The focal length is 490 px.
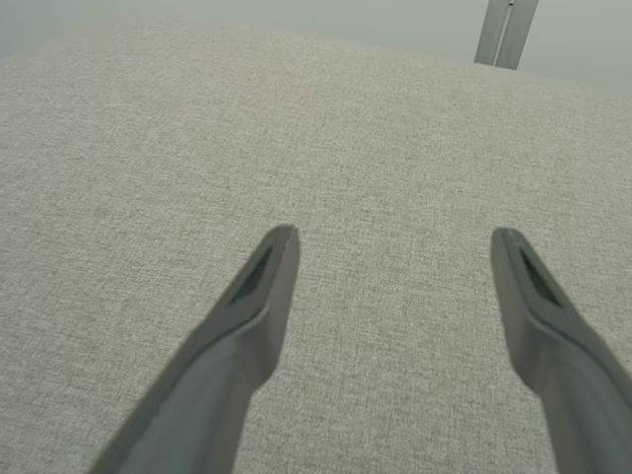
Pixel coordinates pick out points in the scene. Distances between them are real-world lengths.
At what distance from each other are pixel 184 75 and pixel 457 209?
0.794 ft

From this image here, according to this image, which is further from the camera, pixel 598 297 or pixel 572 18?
pixel 572 18

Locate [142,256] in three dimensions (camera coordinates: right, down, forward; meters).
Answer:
(-0.081, 0.009, 0.238)

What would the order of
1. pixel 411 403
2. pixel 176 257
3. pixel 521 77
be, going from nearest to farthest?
pixel 411 403, pixel 176 257, pixel 521 77

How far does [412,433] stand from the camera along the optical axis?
0.18m

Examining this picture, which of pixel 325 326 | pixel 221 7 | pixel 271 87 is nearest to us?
pixel 325 326

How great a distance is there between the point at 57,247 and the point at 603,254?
276 millimetres

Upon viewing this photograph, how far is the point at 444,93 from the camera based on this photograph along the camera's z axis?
0.38 m

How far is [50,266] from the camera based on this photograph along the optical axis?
23.4cm

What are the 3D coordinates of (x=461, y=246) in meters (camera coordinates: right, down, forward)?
(0.077, 0.005, 0.245)

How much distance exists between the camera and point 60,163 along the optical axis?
0.29 m

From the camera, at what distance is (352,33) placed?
79.3 cm

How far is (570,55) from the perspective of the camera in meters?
0.73

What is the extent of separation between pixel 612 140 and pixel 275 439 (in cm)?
31.9

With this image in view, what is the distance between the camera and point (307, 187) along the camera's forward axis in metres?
0.28

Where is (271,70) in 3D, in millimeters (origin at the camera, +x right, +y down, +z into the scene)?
(-36, -137, 394)

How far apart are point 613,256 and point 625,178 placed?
3.36 inches

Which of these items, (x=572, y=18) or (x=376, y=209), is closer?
(x=376, y=209)

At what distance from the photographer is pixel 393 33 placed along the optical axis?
30.62 inches

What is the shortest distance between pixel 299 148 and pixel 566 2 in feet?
2.08

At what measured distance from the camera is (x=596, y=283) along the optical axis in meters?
0.23

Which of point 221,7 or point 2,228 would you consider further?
point 221,7

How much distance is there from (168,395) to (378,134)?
0.27 meters
